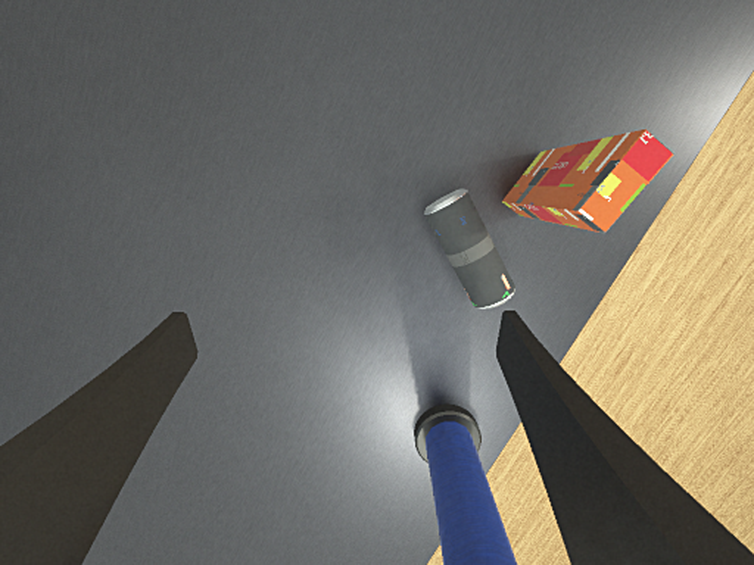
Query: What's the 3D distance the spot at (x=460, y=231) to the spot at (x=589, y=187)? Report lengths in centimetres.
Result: 14.2 cm
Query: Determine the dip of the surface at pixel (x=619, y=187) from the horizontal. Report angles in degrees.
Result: 0°
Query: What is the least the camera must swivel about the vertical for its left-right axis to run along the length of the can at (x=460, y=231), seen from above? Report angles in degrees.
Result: 60°
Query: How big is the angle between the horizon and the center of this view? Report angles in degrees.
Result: 76°
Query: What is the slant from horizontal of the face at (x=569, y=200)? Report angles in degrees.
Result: 90°
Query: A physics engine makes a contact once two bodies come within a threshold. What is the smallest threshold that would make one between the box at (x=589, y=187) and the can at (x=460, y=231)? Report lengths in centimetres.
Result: 3.5 cm
